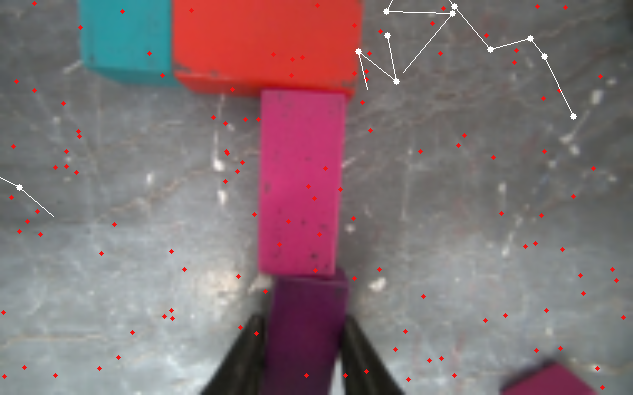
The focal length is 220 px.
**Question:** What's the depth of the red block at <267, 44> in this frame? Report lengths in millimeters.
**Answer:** About 69 mm.

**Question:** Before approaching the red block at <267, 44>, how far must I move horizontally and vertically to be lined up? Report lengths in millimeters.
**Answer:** Left 12 mm, up 97 mm.

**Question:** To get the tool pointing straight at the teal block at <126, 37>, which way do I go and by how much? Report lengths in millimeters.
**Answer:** Left 56 mm, up 99 mm.

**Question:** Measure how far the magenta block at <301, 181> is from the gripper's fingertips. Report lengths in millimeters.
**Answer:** About 59 mm.

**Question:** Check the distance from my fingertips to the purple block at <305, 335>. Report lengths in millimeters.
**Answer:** About 13 mm.

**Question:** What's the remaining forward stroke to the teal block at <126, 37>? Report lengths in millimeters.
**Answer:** About 19 mm.

